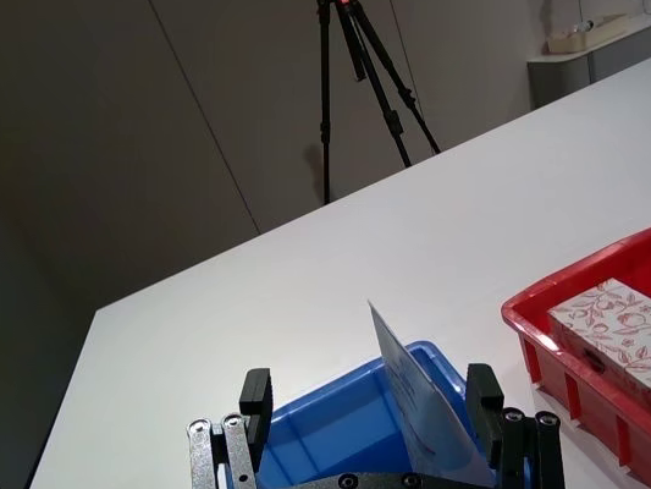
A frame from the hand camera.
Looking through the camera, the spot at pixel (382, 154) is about 172.4 cm away.
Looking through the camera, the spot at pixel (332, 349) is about 50.9 cm away.
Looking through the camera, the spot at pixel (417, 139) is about 181.0 cm away.
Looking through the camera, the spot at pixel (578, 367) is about 27.8 cm away.
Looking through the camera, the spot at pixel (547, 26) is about 187.9 cm away.
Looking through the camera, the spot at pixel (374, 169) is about 173.4 cm away.
